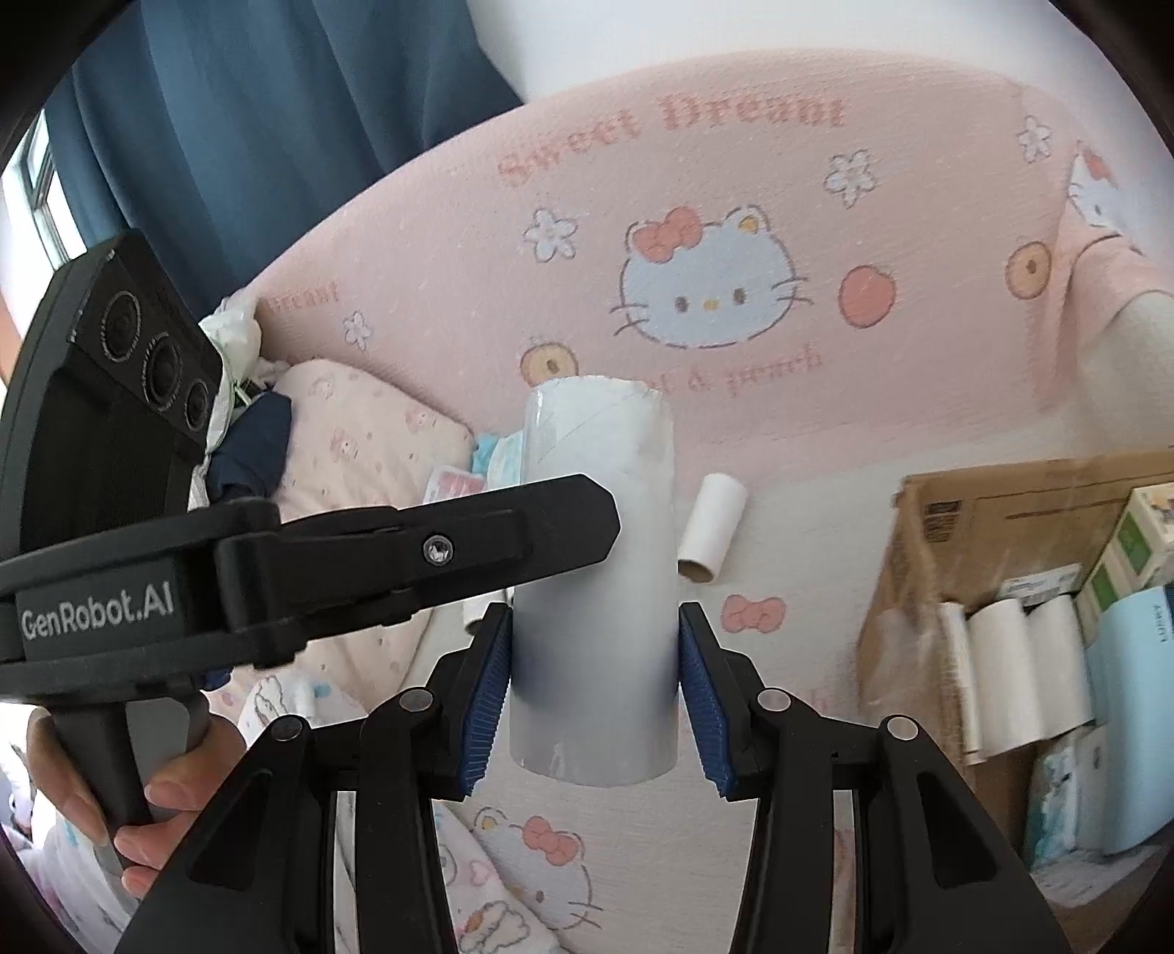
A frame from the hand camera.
Question: How long is the white cardboard tube at (719,505) in reality? Tell me briefly.
Answer: I'd put the white cardboard tube at (719,505) at 102 mm.

Question: Ignore everything else; how wide is the white cardboard tube at (719,505)? Tell me briefly.
Answer: Probably around 43 mm.

Question: Camera-wise, the cardboard box at (968,534) or the pink cartoon-cat headboard, which is closer? Tell me briefly.
Answer: The cardboard box sits closer.

